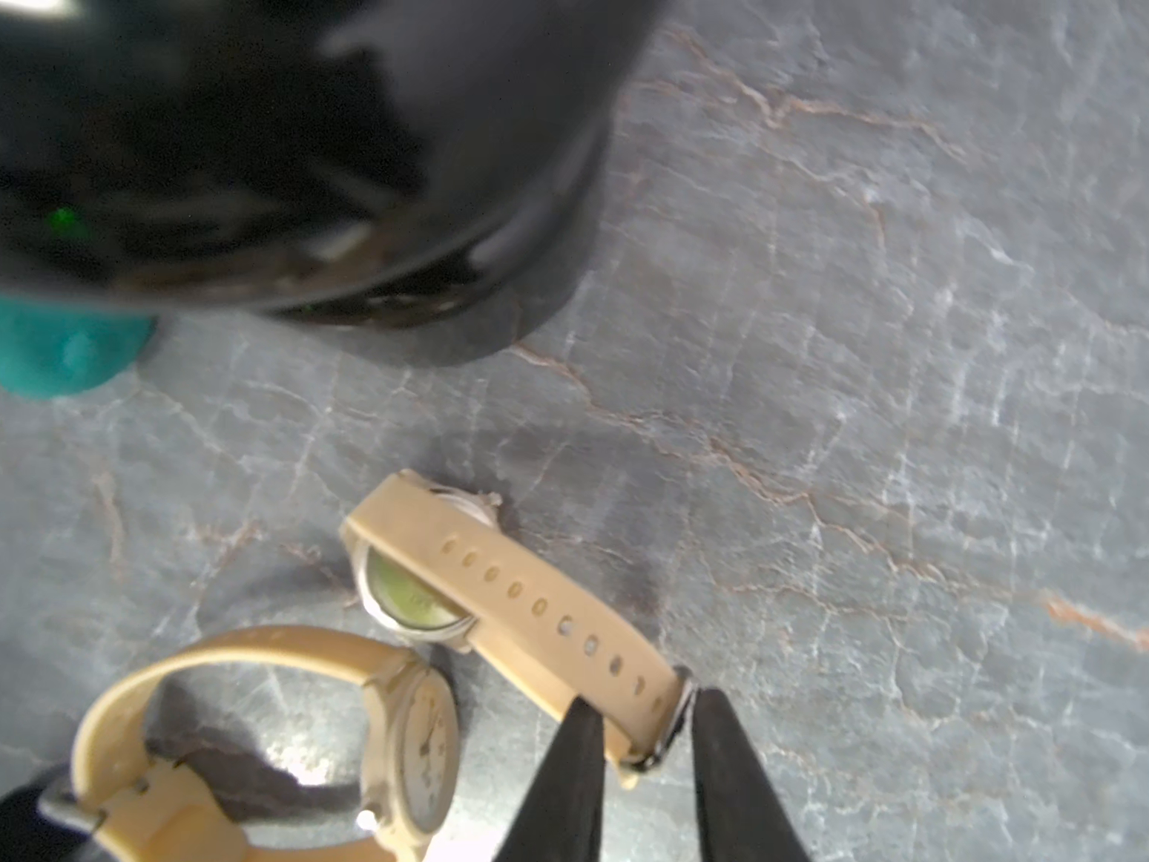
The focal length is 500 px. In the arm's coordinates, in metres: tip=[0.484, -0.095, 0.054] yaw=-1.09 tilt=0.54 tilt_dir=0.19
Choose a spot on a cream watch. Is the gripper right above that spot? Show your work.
Cream watch: at (139, 799)
Where the gripper would land: (638, 721)
Offset right in the picture: about -0.104 m
Offset up in the picture: about -0.022 m
Picture right, in the arm's axes = (cos(yaw), sin(yaw)) = (cos(-1.09), sin(-1.09)) = (0.462, -0.887)
Picture up, in the arm's axes = (-sin(yaw), cos(yaw)) = (0.887, 0.462)
Move = offset right * picture right + offset up * picture up = -0.104 * (0.462, -0.887) + (-0.022) * (0.887, 0.462) = (-0.068, 0.082) m
New position = tip + move = (0.484, -0.095) + (-0.068, 0.082) = (0.416, -0.013) m
Length of the move = sqrt((-0.068)^2 + 0.082^2) = 0.107 m
Lined up (within 0.02 m)? 0.107 >= 0.02, so no
